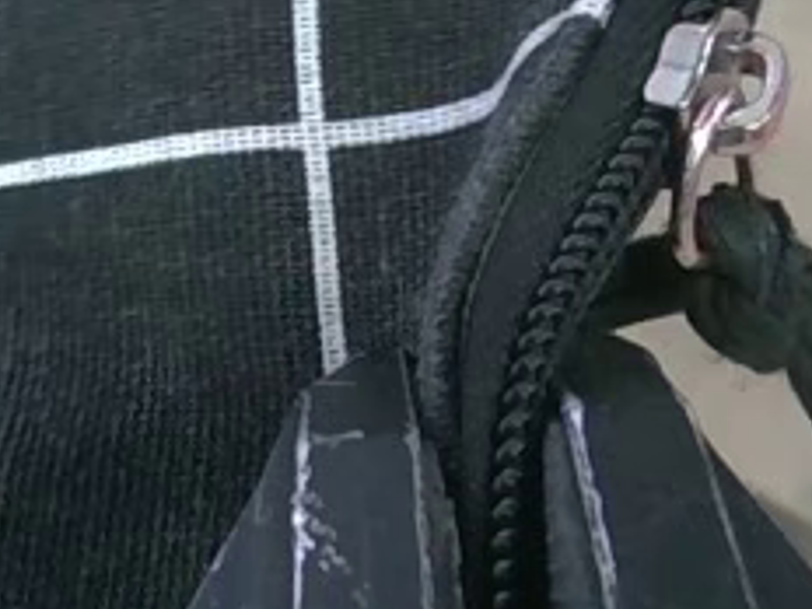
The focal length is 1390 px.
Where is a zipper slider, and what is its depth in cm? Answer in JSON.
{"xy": [722, 71], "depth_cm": 9.4}
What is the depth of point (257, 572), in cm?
7.0
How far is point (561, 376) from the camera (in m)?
0.081
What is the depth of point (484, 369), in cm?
8.4
